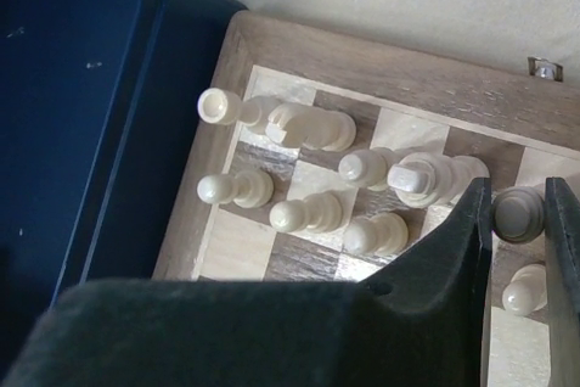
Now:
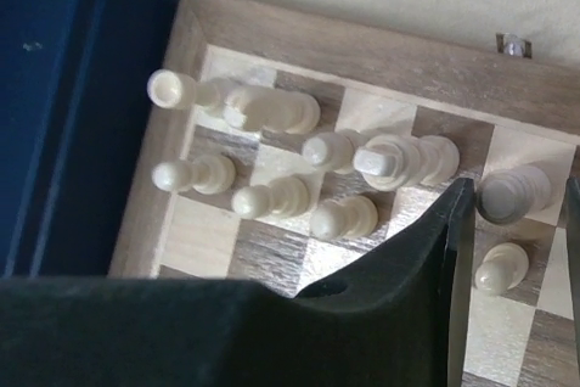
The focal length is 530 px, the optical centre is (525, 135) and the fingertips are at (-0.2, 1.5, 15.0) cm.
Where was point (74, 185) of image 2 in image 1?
[124, 196]
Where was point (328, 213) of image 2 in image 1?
[361, 229]
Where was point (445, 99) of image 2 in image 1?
[477, 120]
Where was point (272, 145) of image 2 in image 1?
[309, 162]
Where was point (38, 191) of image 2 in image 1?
[91, 201]
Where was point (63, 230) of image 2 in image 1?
[111, 238]
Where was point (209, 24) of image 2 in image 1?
[255, 45]
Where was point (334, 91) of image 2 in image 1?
[370, 111]
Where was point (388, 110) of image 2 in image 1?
[421, 130]
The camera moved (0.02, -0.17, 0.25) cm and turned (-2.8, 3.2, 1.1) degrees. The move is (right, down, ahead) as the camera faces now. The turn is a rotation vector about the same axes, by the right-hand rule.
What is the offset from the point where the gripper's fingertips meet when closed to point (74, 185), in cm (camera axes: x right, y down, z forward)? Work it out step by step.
In image 1: (124, 196)
Lens distortion: small
With the camera's turn undone = (124, 196) rotated by (2.8, -3.2, -1.1) degrees = (79, 180)
Shift in x = 79 − 74 = 5 px, too small to triangulate
Estimated depth ≈ 19.9 cm
Right of the camera ≈ -17.2 cm
Down from the camera ≈ 1.9 cm
From the fingertips = (right, down, depth) − fingertips = (-17.2, 1.9, 19.9) − (-0.2, 1.5, 15.0) = (-17.0, 0.4, 4.9) cm
Between the fingers? no
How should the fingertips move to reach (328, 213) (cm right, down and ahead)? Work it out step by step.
In image 1: (361, 229)
Lens distortion: small
With the camera's turn undone = (361, 229) rotated by (2.8, -3.2, -1.1) degrees = (331, 207)
Shift in y = 207 − 213 = -6 px, too small to triangulate
Estimated depth ≈ 17.4 cm
Right of the camera = (x − centre x) × depth ÷ focal length = (328 − 525) × 17.4 ÷ 530 = -6.5 cm
Down from the camera = (y − centre y) × depth ÷ focal length = (213 − 135) × 17.4 ÷ 530 = 2.6 cm
From the fingertips = (right, down, depth) − fingertips = (-6.5, 2.6, 17.4) − (-0.2, 1.5, 15.0) = (-6.3, 1.1, 2.4) cm
Between the fingers? no
